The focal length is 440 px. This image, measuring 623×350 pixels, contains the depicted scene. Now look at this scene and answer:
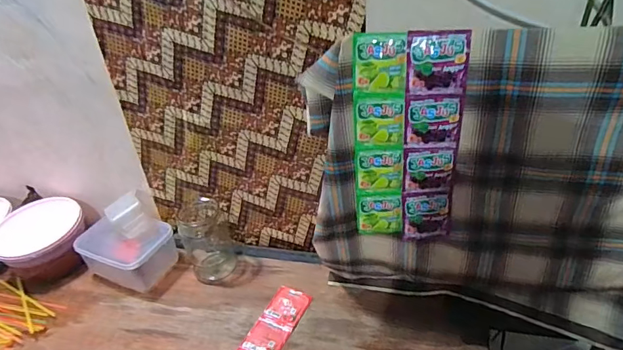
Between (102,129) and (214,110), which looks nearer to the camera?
(214,110)

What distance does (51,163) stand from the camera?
1.037 m

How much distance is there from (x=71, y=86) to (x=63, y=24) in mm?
127

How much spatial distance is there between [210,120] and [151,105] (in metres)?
0.121

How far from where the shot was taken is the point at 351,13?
2.124 feet

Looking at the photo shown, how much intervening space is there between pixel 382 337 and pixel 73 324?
2.013 feet

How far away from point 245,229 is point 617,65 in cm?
72.4

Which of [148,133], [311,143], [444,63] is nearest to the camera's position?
[444,63]

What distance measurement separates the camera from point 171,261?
3.173 feet

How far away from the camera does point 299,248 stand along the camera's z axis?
965 mm

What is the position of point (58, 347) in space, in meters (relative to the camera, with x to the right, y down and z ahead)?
(-0.483, 0.330, 0.826)

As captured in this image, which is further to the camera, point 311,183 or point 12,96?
point 12,96

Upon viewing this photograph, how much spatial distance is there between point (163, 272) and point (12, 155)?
493mm

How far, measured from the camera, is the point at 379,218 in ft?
2.215

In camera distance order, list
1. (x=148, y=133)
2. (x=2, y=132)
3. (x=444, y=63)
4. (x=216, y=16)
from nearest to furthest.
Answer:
1. (x=444, y=63)
2. (x=216, y=16)
3. (x=148, y=133)
4. (x=2, y=132)

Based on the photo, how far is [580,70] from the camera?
495mm

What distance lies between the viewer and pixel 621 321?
2.231 feet

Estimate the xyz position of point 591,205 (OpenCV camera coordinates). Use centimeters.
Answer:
(38.2, 4.2, 59.8)

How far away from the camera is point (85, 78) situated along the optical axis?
862 millimetres

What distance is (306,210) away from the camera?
88.6cm

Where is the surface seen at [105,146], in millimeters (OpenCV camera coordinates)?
(-448, -61, 951)

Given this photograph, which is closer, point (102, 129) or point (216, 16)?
point (216, 16)

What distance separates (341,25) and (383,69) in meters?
0.147
